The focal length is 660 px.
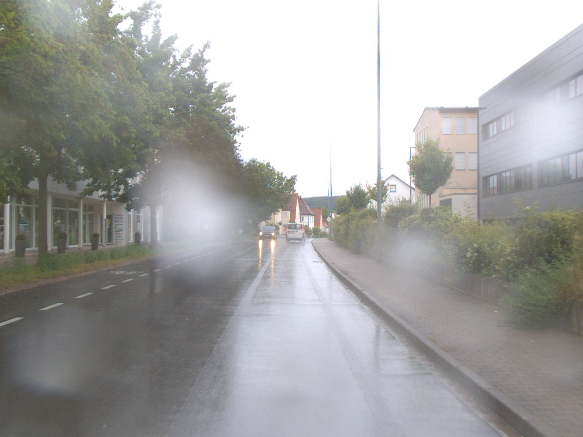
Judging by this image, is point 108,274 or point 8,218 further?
point 8,218

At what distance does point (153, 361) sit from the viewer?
24.3 feet

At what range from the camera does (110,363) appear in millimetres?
7318

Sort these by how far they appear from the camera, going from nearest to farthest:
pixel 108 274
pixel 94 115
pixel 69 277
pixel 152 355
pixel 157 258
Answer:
pixel 152 355
pixel 94 115
pixel 69 277
pixel 108 274
pixel 157 258

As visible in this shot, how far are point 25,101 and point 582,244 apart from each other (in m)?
10.00

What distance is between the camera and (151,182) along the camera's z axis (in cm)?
3424

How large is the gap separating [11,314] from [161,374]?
541 cm

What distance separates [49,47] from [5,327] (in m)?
4.01

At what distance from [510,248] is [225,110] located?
1120 inches

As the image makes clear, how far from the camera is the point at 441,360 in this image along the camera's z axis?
7.59 meters

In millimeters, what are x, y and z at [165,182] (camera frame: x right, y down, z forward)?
(-6533, -1762, 33913)

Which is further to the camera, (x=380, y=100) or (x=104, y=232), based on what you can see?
(x=104, y=232)

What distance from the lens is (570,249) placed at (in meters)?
9.05

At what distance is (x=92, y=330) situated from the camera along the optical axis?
9388mm

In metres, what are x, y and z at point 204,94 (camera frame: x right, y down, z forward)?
(-4.70, -6.36, 35.34)

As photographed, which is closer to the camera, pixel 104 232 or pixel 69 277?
pixel 69 277

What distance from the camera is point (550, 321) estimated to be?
921cm

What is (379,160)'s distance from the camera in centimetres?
2550

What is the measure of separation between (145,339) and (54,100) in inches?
285

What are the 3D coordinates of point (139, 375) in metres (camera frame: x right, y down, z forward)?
(-1.54, 1.52, 6.66)

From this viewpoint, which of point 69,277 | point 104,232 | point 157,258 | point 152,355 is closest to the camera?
point 152,355

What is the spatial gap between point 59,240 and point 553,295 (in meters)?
30.8

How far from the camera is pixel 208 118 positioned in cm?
3450
